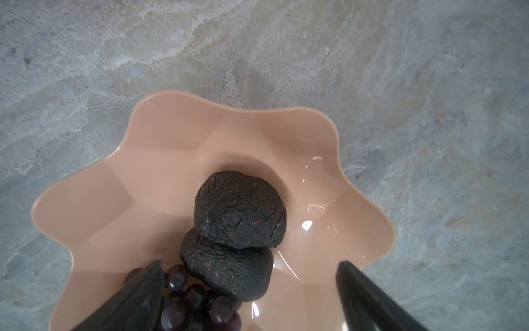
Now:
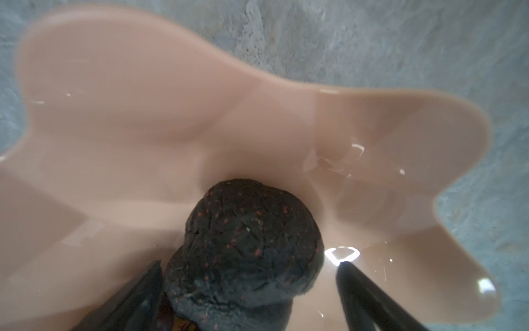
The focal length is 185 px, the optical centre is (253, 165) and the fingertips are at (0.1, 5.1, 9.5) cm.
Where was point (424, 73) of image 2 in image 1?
[340, 98]
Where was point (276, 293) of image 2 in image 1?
[250, 231]
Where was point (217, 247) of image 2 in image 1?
[212, 201]
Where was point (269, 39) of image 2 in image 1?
[240, 89]
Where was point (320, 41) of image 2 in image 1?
[270, 87]
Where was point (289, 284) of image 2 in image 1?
[257, 224]
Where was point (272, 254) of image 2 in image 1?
[243, 203]
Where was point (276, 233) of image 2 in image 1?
[247, 194]
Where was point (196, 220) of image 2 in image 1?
[201, 192]
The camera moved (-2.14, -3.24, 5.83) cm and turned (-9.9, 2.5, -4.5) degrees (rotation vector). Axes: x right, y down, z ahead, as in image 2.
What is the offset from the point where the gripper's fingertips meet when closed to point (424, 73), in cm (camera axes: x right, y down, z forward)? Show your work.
In image 1: (340, 98)
Lens distortion: small
Corrected for the turn = (340, 98) rotated by (9.9, -2.5, 4.5) degrees = (343, 68)
Disparity in x = 343 − 424 = -81 px
Pixels from centre = 343 − 253 = 90 px
Depth = (focal length × move right − pixels from centre × move ahead) ÷ disparity = (185 × (-2.14) − 90 × 5.83) ÷ (-81) = (-395.9 − 524.7) ÷ (-81) = -920.6 ÷ (-81) = 11.4 cm
Right of the camera ≈ 10.6 cm
Down from the camera ≈ -5.3 cm
From the fingertips = (right, down, depth) − fingertips = (10.6, -5.3, 11.4) − (0.1, 5.1, 9.5) = (10.5, -10.4, 1.9) cm
Between the fingers? no
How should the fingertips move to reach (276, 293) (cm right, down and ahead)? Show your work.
In image 1: (250, 231)
Lens distortion: small
Corrected for the turn = (250, 231) rotated by (9.9, -2.5, 4.5) degrees = (238, 196)
Disparity in y = 196 − 293 = -97 px
Pixels from centre = 196 − 165 = 31 px
Depth = (focal length × move down − pixels from centre × move ahead) ÷ disparity = (185 × (-3.24) − 31 × 5.83) ÷ (-97) = (-599.4 − 180.73) ÷ (-97) = -780.13 ÷ (-97) = 8.0 cm
Right of the camera ≈ 1.0 cm
Down from the camera ≈ 5.2 cm
From the fingertips = (right, down, depth) − fingertips = (1.0, 5.2, 8.0) − (0.1, 5.1, 9.5) = (0.9, 0.1, -1.5) cm
Between the fingers? yes
